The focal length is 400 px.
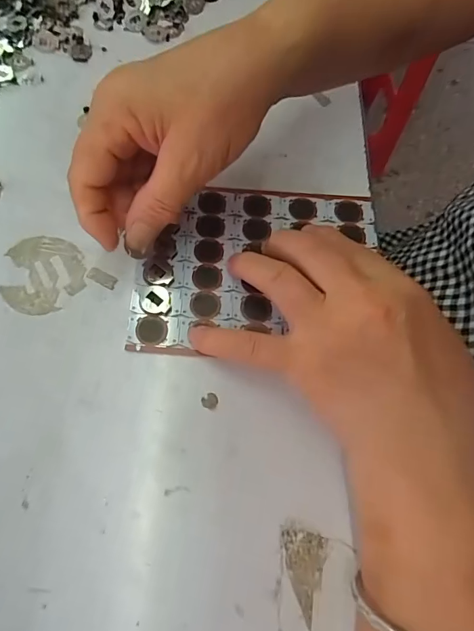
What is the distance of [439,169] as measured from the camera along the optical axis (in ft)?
4.221

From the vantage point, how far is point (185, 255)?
0.244 m

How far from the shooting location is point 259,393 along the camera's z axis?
0.731ft

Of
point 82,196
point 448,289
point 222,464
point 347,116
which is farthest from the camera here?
point 347,116

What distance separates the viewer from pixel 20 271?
230 millimetres

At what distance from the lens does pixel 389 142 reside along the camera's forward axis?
123.9 centimetres

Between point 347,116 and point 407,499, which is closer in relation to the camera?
point 407,499

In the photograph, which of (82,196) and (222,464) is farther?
(222,464)

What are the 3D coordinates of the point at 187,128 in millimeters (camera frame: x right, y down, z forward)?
(-23, -83, 169)

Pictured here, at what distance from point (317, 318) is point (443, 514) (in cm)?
8.9

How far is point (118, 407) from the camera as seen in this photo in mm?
211

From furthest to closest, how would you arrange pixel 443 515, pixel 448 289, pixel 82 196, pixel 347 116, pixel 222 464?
pixel 347 116 → pixel 448 289 → pixel 222 464 → pixel 82 196 → pixel 443 515

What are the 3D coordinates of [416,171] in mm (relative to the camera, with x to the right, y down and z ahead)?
(537, -450, 1269)

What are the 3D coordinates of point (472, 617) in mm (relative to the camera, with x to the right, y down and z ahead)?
(78, 102, 151)

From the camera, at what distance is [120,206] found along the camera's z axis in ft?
0.691

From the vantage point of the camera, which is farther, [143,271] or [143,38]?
[143,38]

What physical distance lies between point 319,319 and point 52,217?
0.182 meters

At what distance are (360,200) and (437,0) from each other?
4.26 inches

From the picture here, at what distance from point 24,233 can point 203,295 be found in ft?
0.406

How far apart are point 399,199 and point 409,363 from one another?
1.198m

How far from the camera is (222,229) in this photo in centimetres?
25.5

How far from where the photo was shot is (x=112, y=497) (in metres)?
0.198

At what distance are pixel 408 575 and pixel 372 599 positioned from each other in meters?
0.018
